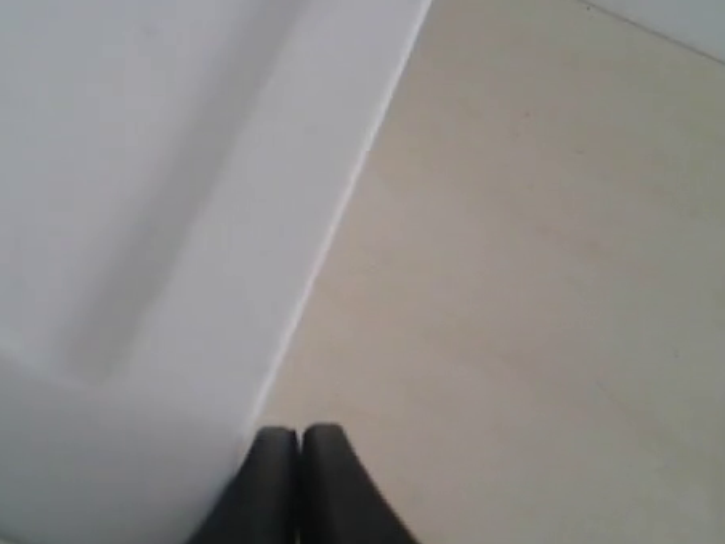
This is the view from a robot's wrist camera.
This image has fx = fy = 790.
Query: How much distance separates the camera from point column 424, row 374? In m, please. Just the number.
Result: 0.354
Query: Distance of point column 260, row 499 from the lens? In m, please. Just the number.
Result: 0.092
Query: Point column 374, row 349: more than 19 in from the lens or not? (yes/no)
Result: no
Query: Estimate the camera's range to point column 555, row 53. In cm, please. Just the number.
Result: 44.4
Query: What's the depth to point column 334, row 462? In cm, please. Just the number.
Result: 10.2
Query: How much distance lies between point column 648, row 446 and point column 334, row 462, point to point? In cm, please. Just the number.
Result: 30.2
